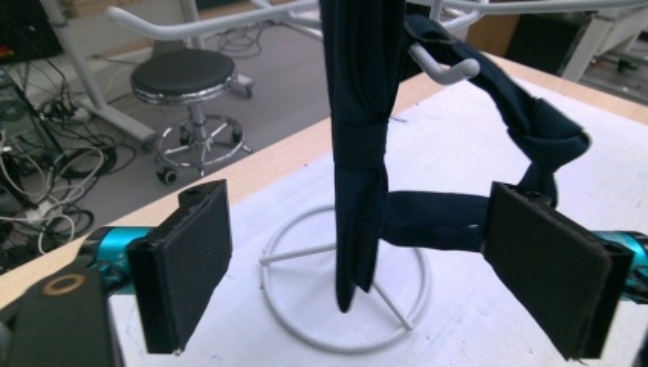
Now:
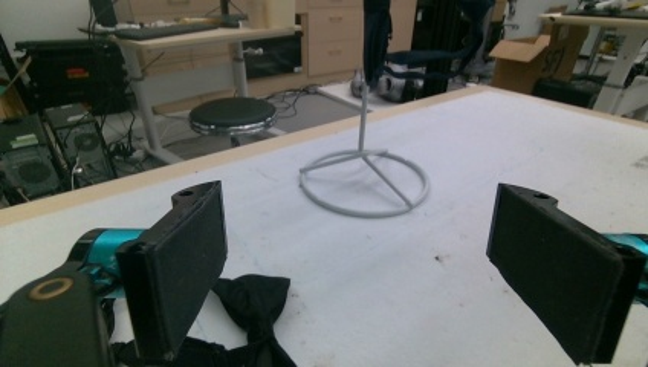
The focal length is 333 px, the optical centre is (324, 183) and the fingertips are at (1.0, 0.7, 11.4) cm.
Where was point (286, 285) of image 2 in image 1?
out of view
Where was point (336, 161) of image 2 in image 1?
[305, 252]
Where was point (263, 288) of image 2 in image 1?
out of view
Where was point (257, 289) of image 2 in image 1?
out of view
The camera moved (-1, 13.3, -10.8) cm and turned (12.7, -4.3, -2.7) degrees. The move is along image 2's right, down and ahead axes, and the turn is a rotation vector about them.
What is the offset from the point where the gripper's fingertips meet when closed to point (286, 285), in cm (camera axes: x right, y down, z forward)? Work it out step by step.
Same point in image 1: out of view, so can't triangulate
Estimated depth ≈ 22.4 cm
Right of the camera = (x − centre x) × depth / focal length = (286 − 324) × 22.4 / 333 = -2.6 cm
Down from the camera = (y − centre y) × depth / focal length = (285 − 183) × 22.4 / 333 = 6.9 cm
From the fingertips = (right, down, depth) − fingertips = (-2.6, 6.9, 22.4) − (1.0, 0.7, 11.4) = (-3.6, 6.2, 11.0) cm
If I closed now, would that point be between the fingertips? no
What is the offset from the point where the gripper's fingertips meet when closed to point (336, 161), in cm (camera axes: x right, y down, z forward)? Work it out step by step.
Same point in image 1: (305, 252)
Lens distortion: small
Without the rotation = (305, 252) rotated by (-12.7, 4.3, 2.7) degrees = (324, 333)
Parallax in y = 333 − 161 = 172 px
Pixels from centre = 333 − 183 = 150 px
Depth = (focal length × move down − pixels from centre × move ahead) / parallax = (333 × 13.3 − 150 × (-10.8)) / 172 = (4428.9 − (-1620)) / 172 = 6048.9 / 172 = 35.2 cm
Right of the camera = (x − centre x) × depth / focal length = (336 − 324) × 35.2 / 333 = 1.3 cm
Down from the camera = (y − centre y) × depth / focal length = (161 − 183) × 35.2 / 333 = -2.3 cm
From the fingertips = (right, down, depth) − fingertips = (1.3, -2.3, 35.2) − (1.0, 0.7, 11.4) = (0.3, -3.0, 23.8) cm
If I closed now, would that point be between the fingertips? no
